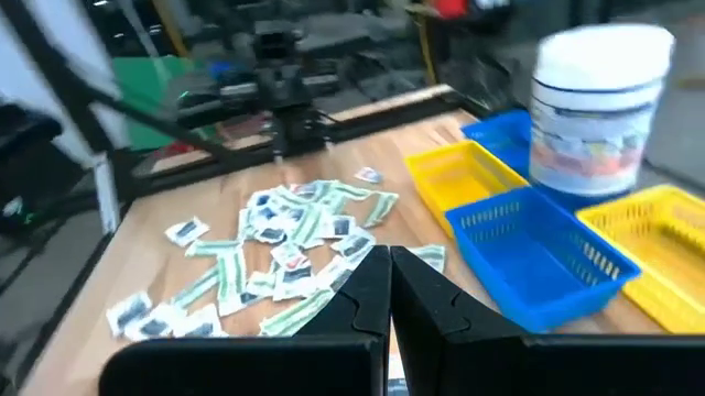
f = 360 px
Prompt: To get rid of the part of the yellow plastic bin at pixel (650, 223) with a single half-width crop, which side should I cut away, left or right?
Response: right

Prompt: Between saying the yellow plastic bin at pixel (650, 223) is on the photo's right and saying it is on the photo's left, which is accurate, the second or the first?
Response: the first

Prompt: Would tapping the blue bin at pixel (552, 273) from the left move it closer to the middle of the image?
Response: no

